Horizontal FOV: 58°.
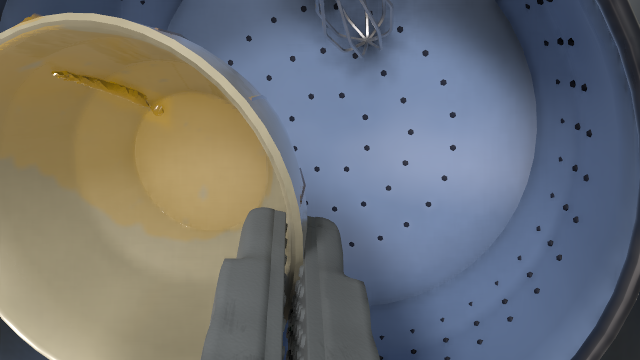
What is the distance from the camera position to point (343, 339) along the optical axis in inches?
4.40

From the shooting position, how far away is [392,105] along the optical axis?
0.275 m

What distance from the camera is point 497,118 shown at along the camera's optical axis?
26.4cm

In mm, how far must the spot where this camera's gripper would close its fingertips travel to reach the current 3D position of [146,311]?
58

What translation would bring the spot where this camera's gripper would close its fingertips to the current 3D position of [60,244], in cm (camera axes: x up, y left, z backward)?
(-0.3, 7.5, -2.4)

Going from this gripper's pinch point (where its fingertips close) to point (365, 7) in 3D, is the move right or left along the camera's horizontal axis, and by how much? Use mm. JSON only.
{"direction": "right", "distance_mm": 27}

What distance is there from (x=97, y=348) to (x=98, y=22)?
0.323 ft

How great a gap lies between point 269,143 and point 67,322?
0.317ft

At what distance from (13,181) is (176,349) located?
0.071 m

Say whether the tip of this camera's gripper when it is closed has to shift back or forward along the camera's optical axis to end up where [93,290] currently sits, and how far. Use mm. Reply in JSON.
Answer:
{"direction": "forward", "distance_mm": 24}

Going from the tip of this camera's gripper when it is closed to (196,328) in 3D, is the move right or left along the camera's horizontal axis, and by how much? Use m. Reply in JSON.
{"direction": "left", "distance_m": 0.029}

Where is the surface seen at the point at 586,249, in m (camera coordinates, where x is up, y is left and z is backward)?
(-0.026, -0.099, -0.216)

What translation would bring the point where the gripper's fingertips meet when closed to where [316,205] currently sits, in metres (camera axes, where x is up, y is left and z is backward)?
(0.005, -0.007, -0.137)

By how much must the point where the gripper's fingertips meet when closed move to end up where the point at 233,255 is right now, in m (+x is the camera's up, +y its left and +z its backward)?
(-0.008, 0.020, -0.033)

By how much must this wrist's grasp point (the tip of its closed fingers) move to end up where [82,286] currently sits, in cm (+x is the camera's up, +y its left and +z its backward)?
(-1.6, 6.7, -2.3)

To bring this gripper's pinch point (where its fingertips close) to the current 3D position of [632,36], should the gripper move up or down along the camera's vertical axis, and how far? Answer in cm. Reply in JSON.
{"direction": "up", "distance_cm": 5.7}

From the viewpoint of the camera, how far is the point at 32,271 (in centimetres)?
18.0

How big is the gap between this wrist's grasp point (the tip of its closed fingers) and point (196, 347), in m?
0.043

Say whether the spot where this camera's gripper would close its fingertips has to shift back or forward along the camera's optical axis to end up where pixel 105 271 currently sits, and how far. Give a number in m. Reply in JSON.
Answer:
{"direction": "forward", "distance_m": 0.030}

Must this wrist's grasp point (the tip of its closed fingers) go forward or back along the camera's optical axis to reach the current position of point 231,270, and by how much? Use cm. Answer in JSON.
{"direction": "back", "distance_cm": 3.8}
